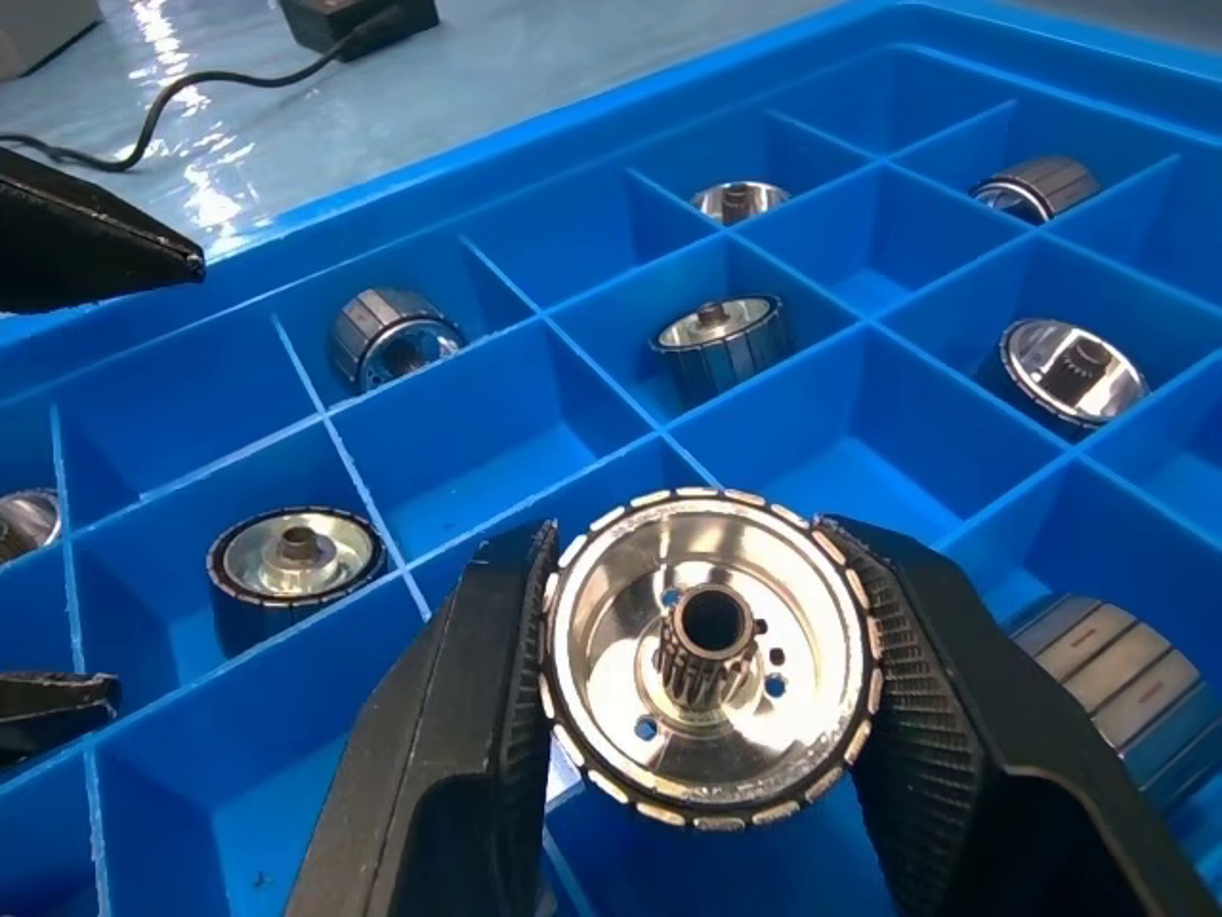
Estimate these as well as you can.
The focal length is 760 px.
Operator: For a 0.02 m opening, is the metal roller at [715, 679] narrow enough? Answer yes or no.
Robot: No
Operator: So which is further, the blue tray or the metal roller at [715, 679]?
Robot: The blue tray
